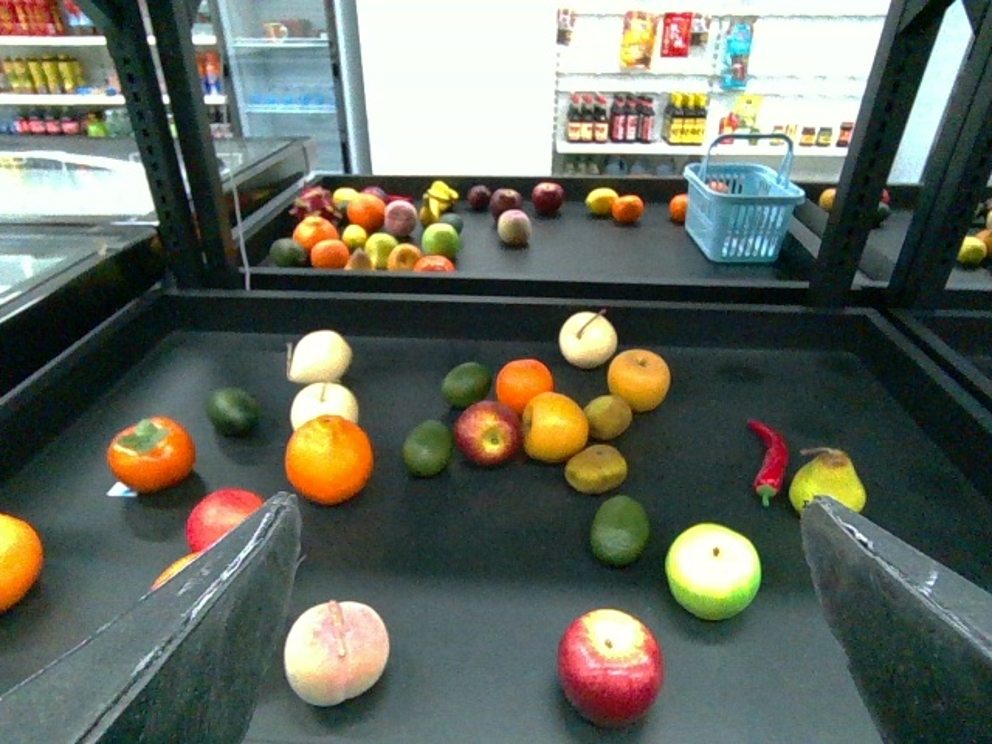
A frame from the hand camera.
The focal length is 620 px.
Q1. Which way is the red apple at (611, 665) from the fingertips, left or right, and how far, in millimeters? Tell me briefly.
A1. Maybe 80 millimetres to the right.

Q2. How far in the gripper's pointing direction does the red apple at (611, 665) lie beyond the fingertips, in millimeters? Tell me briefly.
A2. Close to 223 millimetres.

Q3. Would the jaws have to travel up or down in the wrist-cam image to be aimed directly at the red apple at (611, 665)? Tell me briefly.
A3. In the picture, down.

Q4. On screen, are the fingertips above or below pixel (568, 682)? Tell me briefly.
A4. In the image, the fingertips are above pixel (568, 682).

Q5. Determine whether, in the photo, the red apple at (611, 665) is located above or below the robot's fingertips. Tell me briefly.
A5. The red apple at (611, 665) appears below the robot's fingertips in the photo.

